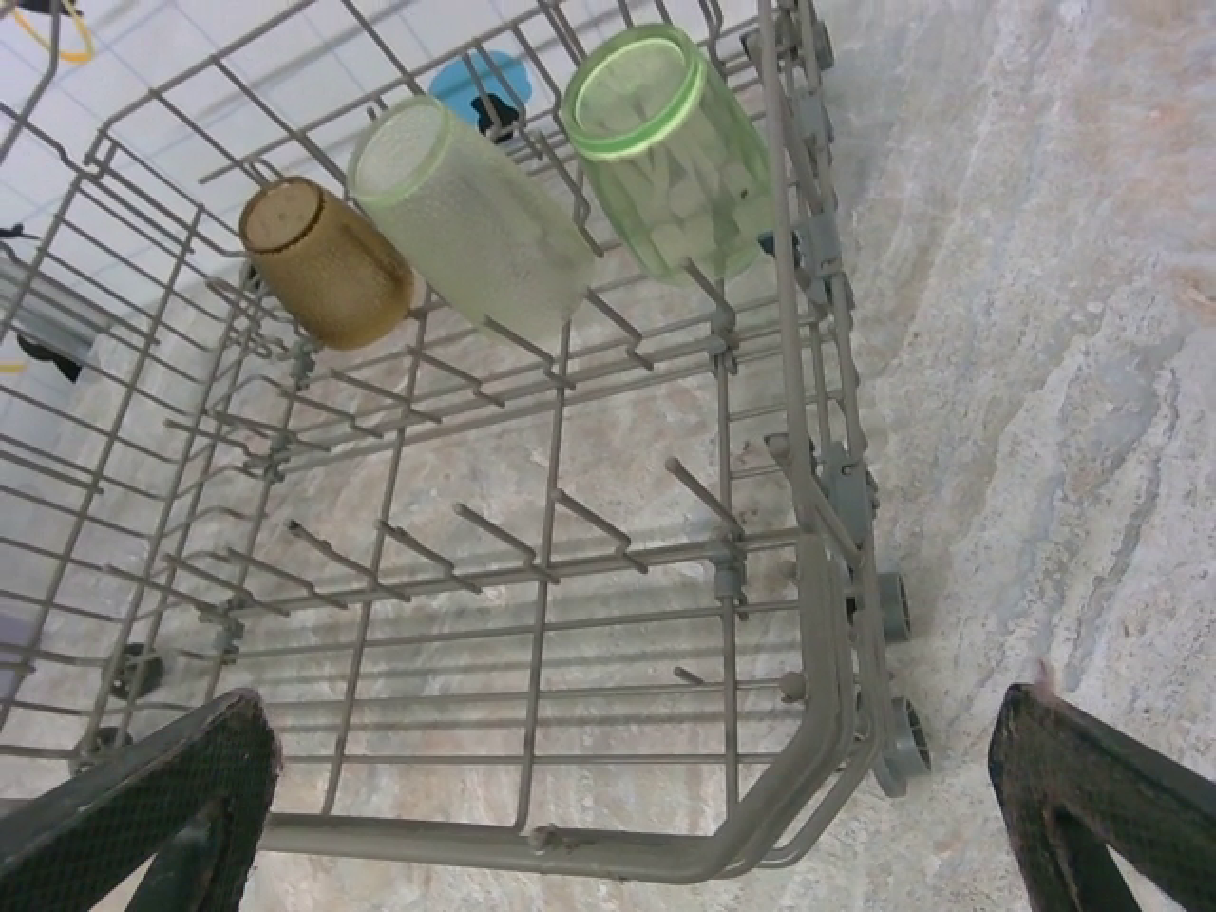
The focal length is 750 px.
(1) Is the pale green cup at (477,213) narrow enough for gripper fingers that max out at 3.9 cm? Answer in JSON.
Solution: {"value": false}
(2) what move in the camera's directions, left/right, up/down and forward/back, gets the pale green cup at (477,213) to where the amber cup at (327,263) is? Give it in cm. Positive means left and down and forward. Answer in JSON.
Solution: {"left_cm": 9.0, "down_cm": 0.7, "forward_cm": 5.7}
